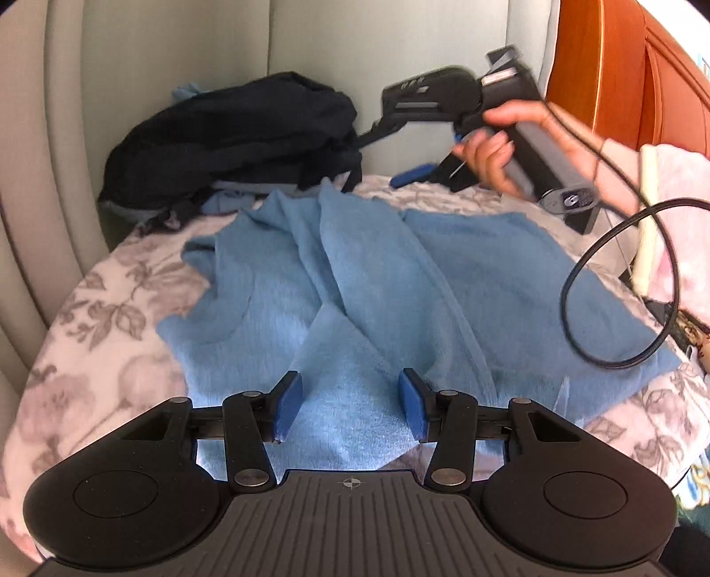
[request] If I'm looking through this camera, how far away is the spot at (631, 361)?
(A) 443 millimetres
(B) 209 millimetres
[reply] B
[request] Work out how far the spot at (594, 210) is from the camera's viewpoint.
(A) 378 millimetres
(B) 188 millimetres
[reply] A
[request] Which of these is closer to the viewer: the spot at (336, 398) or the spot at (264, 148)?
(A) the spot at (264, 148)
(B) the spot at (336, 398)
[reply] B
